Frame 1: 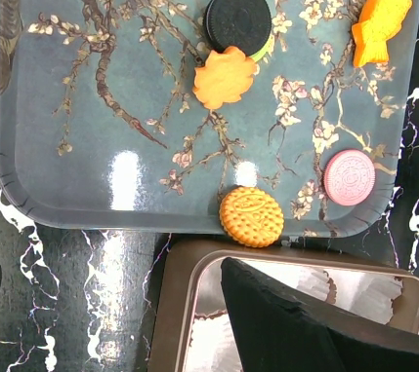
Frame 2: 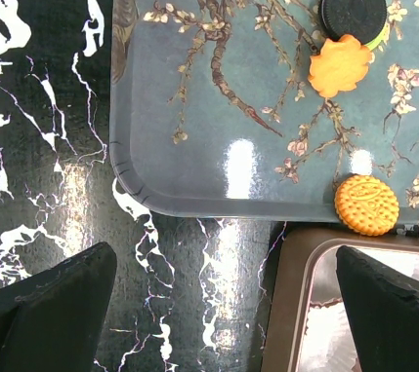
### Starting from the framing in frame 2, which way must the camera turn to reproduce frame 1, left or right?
right

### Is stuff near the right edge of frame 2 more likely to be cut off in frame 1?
no

